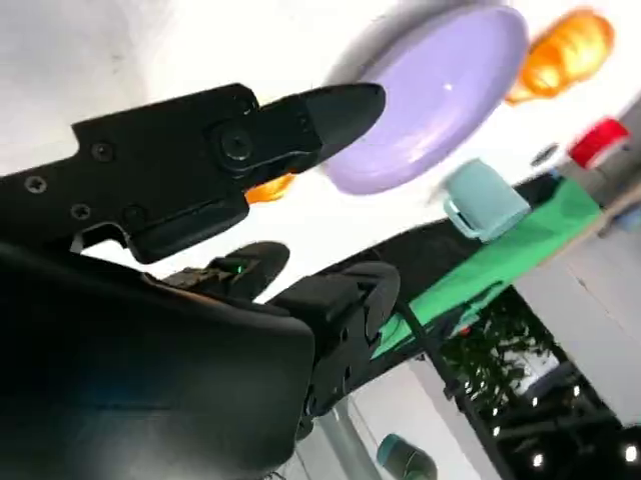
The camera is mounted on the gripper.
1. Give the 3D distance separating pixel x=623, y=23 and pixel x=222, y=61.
46.8 cm
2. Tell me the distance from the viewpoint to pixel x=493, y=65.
34.6 cm
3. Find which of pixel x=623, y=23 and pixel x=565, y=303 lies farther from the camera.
pixel x=565, y=303
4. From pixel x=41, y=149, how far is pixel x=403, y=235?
81.4 cm
